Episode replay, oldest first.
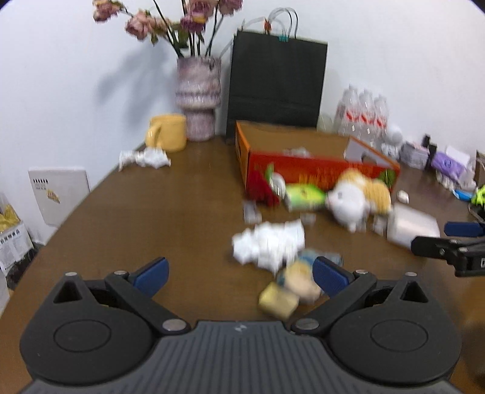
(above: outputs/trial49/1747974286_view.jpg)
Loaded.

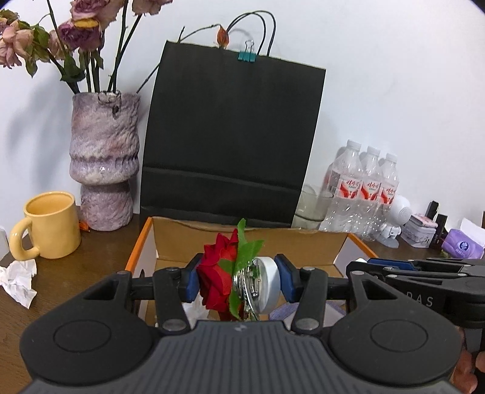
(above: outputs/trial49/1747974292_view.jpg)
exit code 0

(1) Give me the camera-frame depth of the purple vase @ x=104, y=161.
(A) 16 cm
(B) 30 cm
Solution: (B)
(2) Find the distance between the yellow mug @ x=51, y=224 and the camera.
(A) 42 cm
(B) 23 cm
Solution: (B)
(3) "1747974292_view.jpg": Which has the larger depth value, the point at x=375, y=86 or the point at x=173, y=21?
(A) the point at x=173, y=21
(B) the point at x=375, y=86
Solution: (B)
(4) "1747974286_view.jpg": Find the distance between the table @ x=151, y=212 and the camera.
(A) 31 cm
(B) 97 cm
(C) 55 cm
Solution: (A)
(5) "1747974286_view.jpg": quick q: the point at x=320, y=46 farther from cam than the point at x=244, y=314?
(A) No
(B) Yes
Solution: (B)
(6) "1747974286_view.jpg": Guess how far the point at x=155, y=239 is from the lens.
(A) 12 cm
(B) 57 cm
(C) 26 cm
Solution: (C)
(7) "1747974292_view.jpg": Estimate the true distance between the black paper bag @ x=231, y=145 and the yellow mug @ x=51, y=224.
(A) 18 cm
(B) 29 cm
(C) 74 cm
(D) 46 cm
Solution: (B)
